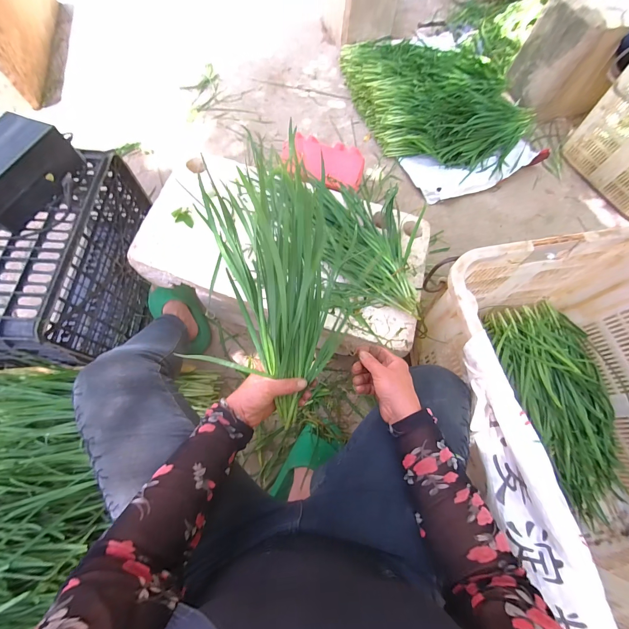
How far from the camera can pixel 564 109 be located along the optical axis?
3.791 ft

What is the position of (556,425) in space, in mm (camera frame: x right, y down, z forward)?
(578, 265, 701)

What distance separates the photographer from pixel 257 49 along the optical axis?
1339 millimetres

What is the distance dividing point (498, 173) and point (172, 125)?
1.237m

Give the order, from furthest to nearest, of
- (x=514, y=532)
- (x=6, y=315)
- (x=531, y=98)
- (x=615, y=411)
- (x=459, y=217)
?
(x=531, y=98)
(x=459, y=217)
(x=615, y=411)
(x=6, y=315)
(x=514, y=532)

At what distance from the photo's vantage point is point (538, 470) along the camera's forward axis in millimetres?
415

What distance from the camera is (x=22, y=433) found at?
59.5 cm

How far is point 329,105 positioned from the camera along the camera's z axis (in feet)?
3.925

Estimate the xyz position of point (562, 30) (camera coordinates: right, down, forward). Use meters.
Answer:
(0.824, -0.946, 0.977)

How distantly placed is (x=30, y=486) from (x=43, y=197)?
0.576 metres

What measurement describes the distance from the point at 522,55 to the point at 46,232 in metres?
1.651

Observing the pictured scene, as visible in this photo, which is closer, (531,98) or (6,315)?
(6,315)

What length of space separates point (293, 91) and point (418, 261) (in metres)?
1.014

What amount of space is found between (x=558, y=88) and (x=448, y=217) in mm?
623

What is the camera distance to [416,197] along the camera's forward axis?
103.9cm

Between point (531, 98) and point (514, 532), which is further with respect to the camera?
point (531, 98)

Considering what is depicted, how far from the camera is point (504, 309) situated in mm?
788

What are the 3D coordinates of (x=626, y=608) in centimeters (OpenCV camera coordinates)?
(54.6, 51.4, 51.4)

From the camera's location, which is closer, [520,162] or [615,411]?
[615,411]

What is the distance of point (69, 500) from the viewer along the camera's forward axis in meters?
0.602

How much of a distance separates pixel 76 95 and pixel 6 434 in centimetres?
135.4

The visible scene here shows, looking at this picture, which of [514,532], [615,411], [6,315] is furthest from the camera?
[615,411]

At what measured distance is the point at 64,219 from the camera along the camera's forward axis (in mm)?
600
